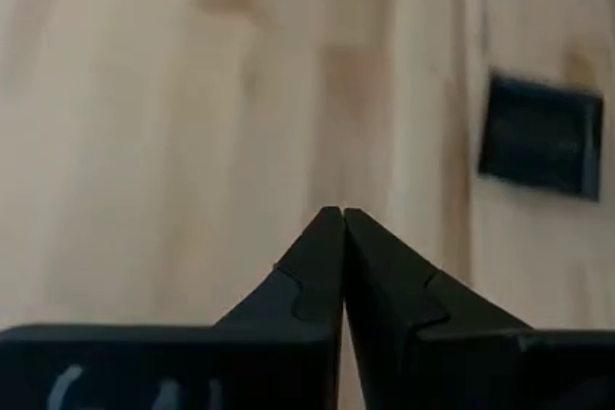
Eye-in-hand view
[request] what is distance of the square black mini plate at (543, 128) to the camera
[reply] It's 10.0 in away.
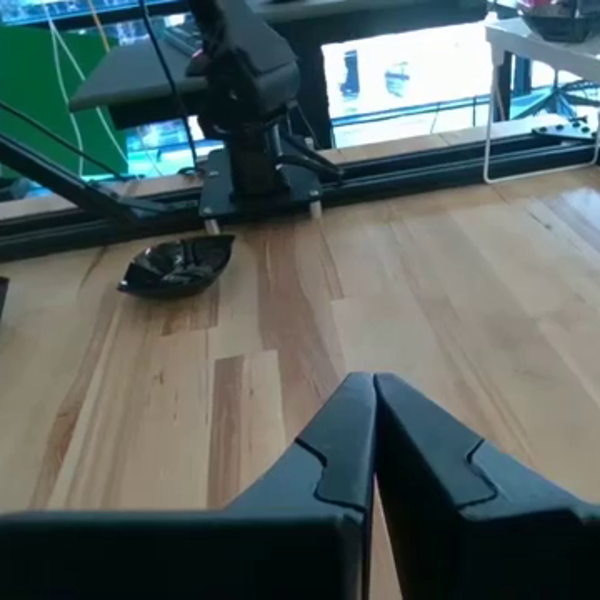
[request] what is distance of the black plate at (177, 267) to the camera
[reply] It's 18.0 in away.
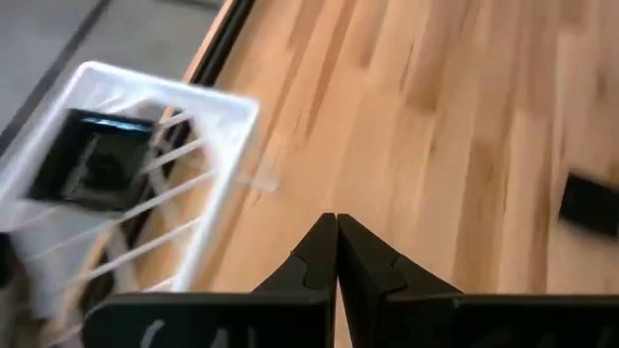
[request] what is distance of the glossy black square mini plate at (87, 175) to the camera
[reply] It's 7.2 in away.
